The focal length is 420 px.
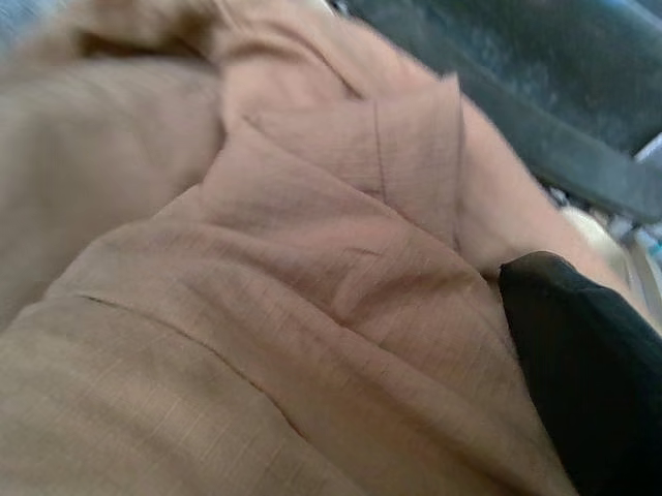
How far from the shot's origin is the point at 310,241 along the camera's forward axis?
0.08 meters

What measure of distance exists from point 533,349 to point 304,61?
0.08 m

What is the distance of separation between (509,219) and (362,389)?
0.06 m

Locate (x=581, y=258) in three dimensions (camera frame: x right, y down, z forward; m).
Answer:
(0.059, 0.004, 0.099)

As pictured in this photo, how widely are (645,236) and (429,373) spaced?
0.41 metres

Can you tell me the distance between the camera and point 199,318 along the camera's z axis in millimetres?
67

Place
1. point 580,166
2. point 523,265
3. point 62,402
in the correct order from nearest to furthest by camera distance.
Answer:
point 62,402 → point 523,265 → point 580,166

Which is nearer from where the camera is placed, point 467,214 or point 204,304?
point 204,304

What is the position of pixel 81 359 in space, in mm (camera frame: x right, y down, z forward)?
(-38, 18, 63)

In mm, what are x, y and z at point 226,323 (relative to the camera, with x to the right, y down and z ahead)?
(-18, 14, 68)

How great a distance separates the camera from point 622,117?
0.38m

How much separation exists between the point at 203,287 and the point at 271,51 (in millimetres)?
65

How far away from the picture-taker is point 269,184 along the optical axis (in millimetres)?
84

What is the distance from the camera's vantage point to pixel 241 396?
6.3 centimetres

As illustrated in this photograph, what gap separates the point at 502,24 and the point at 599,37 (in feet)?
0.28

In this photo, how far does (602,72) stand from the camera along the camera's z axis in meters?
0.38

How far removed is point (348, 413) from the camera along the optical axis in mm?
68

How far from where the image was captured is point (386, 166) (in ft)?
0.29

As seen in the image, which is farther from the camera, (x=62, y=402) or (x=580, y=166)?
(x=580, y=166)

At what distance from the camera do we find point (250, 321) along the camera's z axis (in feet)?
0.23

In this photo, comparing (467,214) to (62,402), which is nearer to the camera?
(62,402)

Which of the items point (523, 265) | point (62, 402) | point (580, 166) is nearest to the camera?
point (62, 402)
